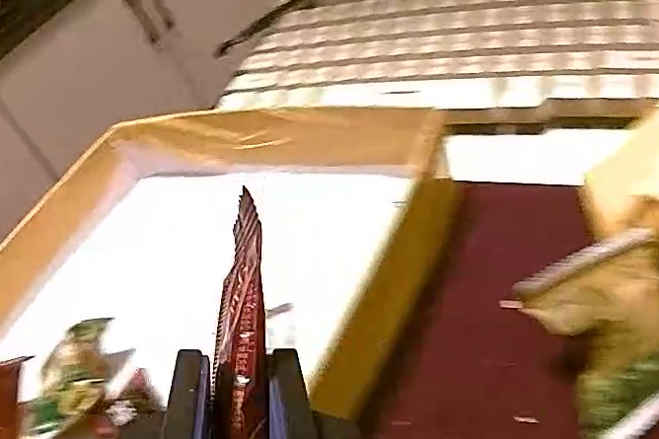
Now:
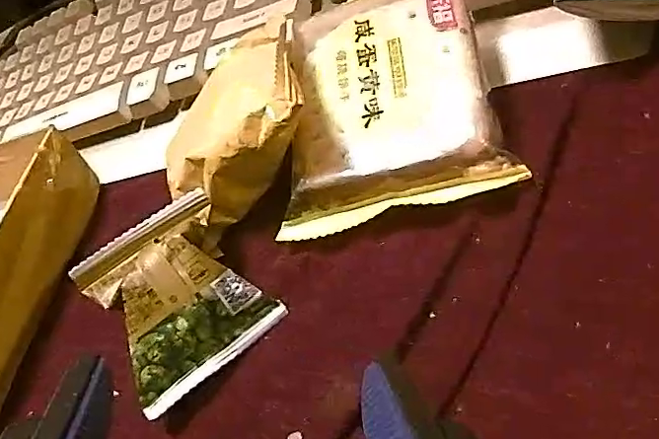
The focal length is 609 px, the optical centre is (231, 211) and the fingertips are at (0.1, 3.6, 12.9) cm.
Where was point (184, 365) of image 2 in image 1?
[633, 404]
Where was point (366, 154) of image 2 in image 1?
out of view
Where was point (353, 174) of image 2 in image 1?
out of view
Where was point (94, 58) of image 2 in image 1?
[445, 41]
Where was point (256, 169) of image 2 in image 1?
out of view
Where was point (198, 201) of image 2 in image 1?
[648, 241]
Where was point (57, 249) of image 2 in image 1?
[430, 239]
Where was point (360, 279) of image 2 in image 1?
out of view
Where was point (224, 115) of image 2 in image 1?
out of view
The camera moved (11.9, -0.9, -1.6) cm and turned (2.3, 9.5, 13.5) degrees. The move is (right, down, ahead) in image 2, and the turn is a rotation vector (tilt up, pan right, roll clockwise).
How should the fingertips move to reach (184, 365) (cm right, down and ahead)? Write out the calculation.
In image 1: (633, 404)
Lens distortion: too large to triangulate
Estimated depth ≈ 17.7 cm
Right of the camera = (x - centre x) · depth / focal length = (184 - 231) · 17.7 / 609 = -1.4 cm
Down from the camera = (y - centre y) · depth / focal length = (365 - 211) · 17.7 / 609 = 4.5 cm
Offset = (right, down, depth) - fingertips = (-1.4, 4.5, 17.7) - (0.1, 3.6, 12.9) = (-1.5, 0.9, 4.8) cm
Would the fingertips close on that exact spot? no
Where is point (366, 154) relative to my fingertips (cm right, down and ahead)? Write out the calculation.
In image 1: out of view, so can't triangulate
Estimated depth ≈ 18.5 cm
Right of the camera = (x - centre x) · depth / focal length = (366 - 231) · 18.5 / 609 = 4.1 cm
Down from the camera = (y - centre y) · depth / focal length = (154 - 211) · 18.5 / 609 = -1.7 cm
Offset = (right, down, depth) - fingertips = (4.1, -1.7, 18.5) - (0.1, 3.6, 12.9) = (4.0, -5.3, 5.6) cm
Would the fingertips close on that exact spot? no
